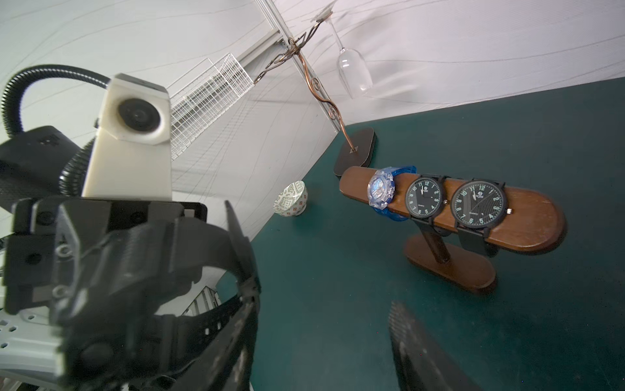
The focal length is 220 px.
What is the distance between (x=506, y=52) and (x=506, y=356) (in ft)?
1.676

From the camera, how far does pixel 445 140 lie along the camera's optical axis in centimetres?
50.6

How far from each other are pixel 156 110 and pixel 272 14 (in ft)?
2.327

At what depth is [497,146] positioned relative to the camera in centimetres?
41.4

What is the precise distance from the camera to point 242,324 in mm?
81

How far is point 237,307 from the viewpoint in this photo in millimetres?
128

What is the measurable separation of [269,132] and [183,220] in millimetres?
709

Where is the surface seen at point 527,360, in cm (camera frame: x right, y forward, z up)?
(20.8, 21.9, -16.0)

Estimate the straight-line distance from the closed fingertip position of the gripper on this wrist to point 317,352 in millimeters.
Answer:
312

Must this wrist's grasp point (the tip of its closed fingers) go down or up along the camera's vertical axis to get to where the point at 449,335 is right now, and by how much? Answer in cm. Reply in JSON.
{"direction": "down", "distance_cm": 11.5}

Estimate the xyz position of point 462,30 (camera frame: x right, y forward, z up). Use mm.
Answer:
(305, 468, 319)

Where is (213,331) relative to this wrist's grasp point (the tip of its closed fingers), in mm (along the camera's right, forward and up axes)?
(-62, 30, -25)

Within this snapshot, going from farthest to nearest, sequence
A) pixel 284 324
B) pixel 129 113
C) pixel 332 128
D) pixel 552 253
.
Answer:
pixel 332 128
pixel 284 324
pixel 552 253
pixel 129 113

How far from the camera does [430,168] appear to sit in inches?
18.72

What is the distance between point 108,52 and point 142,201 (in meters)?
0.614

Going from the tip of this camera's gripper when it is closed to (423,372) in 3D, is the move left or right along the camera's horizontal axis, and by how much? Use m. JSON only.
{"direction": "right", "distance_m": 0.032}

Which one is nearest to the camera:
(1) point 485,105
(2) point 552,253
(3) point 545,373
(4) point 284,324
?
(3) point 545,373

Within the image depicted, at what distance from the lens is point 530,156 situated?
36.2 cm

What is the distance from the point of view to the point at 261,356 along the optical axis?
0.397 metres

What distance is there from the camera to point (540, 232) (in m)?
0.153

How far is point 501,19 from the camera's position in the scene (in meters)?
0.419

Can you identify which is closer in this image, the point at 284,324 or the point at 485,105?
the point at 284,324

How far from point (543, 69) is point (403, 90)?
296 mm

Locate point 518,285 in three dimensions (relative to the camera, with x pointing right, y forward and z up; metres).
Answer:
(0.237, 0.261, -0.106)

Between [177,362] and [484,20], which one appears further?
[484,20]

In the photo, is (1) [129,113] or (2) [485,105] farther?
(2) [485,105]

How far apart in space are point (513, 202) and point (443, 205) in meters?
0.050
